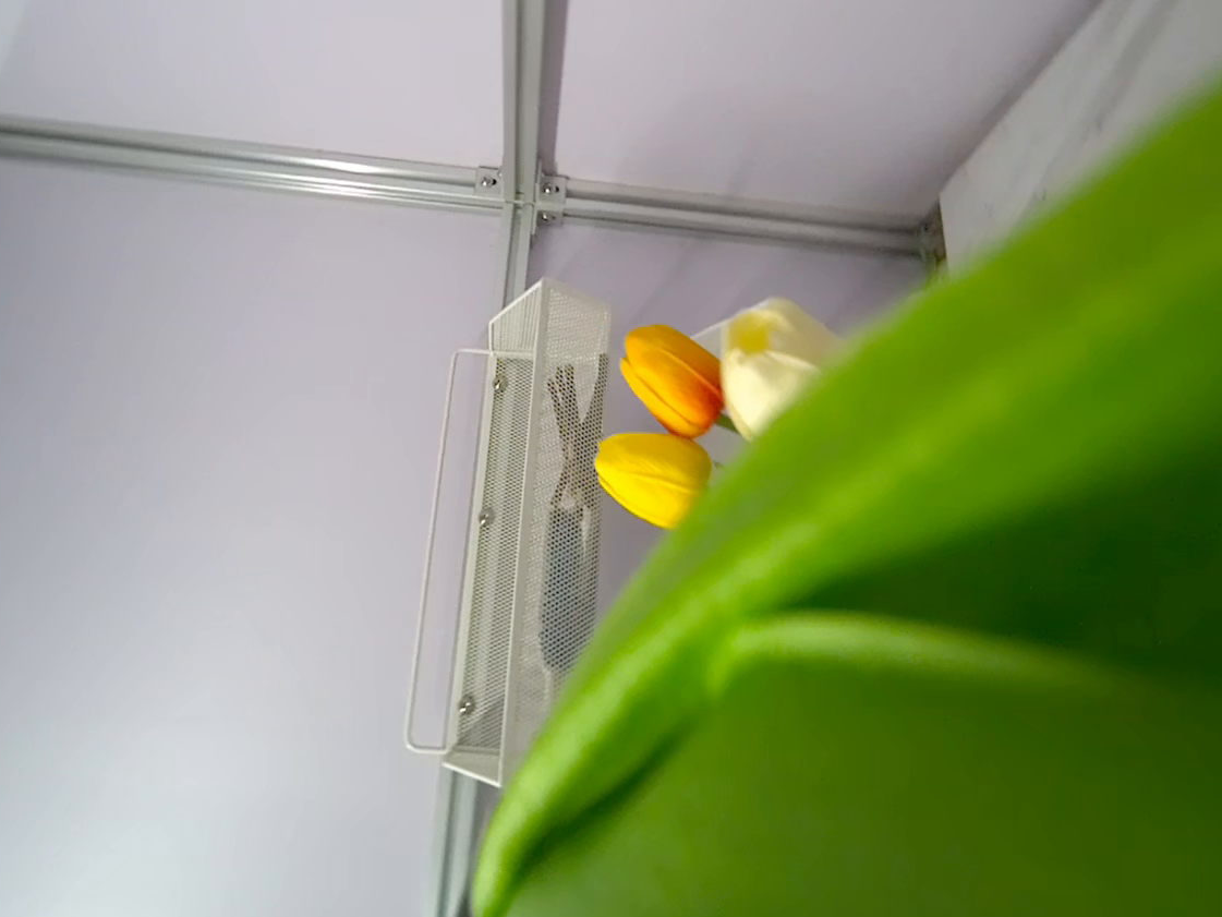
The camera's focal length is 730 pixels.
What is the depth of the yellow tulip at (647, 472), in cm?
26.0
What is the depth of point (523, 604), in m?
0.480
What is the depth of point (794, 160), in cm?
67.1
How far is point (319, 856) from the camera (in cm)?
56.6
